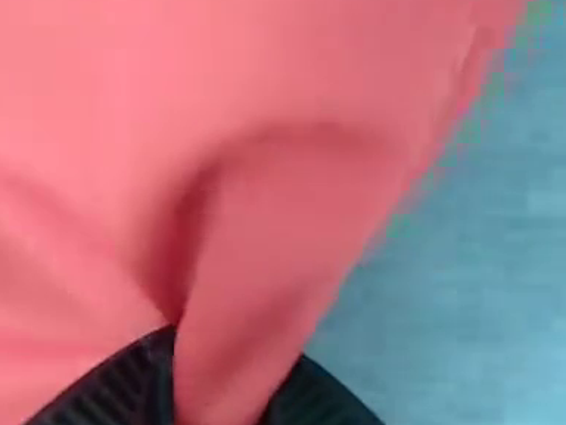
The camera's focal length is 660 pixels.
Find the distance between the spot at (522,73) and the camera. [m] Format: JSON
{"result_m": 0.127}
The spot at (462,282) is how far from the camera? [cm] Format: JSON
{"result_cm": 14.3}
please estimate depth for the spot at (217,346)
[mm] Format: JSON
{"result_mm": 122}
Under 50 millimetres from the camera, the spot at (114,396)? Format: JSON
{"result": false}
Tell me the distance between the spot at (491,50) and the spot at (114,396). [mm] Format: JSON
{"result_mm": 88}
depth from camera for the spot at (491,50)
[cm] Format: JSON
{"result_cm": 12.0}
